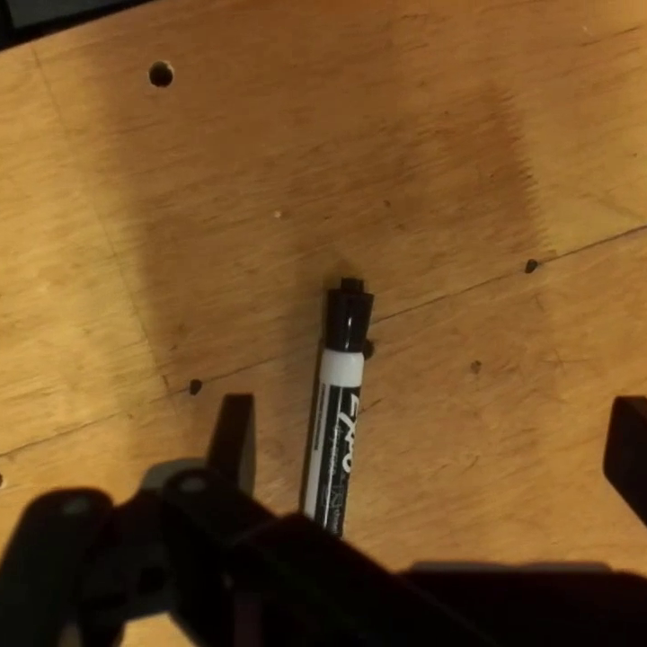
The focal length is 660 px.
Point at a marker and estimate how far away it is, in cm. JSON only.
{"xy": [340, 412], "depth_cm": 25.7}
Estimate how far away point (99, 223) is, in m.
0.26
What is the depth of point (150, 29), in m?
0.25
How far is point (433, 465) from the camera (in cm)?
28.3
